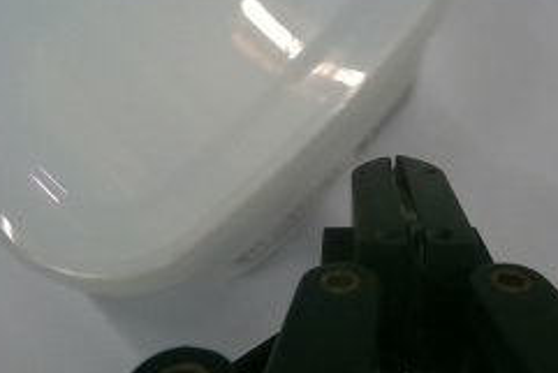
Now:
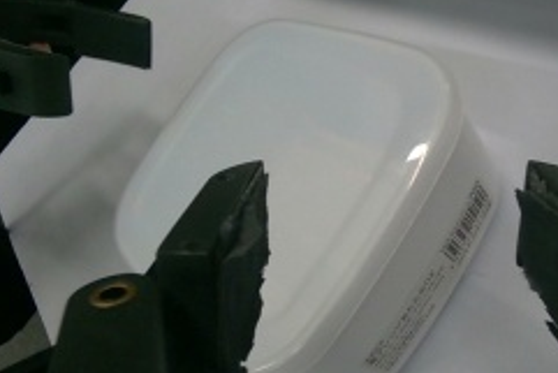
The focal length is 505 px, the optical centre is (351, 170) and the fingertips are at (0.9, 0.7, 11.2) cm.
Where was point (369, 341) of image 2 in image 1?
[245, 244]
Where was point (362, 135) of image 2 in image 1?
out of view
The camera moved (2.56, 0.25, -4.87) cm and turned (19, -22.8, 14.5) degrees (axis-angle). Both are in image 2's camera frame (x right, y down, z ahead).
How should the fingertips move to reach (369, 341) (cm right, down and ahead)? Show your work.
In image 1: (245, 244)
Lens distortion: small
Corrected for the turn = (245, 244) rotated by (-19, 22.8, -14.5) degrees = (497, 433)
Disparity in x = 497 − 369 = 128 px
Pixels from centre = 497 − 351 = 146 px
Depth = (focal length × move right − pixels from centre × move ahead) ÷ disparity = (505 × 2.56 − 146 × (-4.87)) ÷ 128 = (1292.8 − (-711.02)) ÷ 128 = 2003.82 ÷ 128 = 15.7 cm
Right of the camera = (x − centre x) × depth ÷ focal length = (369 − 351) × 15.7 ÷ 505 = 0.6 cm
Down from the camera = (y − centre y) × depth ÷ focal length = (341 − 170) × 15.7 ÷ 505 = 5.3 cm
From the fingertips = (right, down, depth) − fingertips = (0.6, 5.3, 15.7) − (0.9, 0.7, 11.2) = (-0.3, 4.6, 4.5) cm
Between the fingers? no
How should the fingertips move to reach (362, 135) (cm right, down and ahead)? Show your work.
In image 1: out of view, so can't triangulate
Depth by eye ≈ 15.4 cm
Right of the camera = (x − centre x) × depth ÷ focal length = (362 − 351) × 15.4 ÷ 505 = 0.3 cm
Down from the camera = (y − centre y) × depth ÷ focal length = (135 − 170) × 15.4 ÷ 505 = -1.1 cm
From the fingertips = (right, down, depth) − fingertips = (0.3, -1.1, 15.4) − (0.9, 0.7, 11.2) = (-0.6, -1.8, 4.2) cm
Between the fingers? no
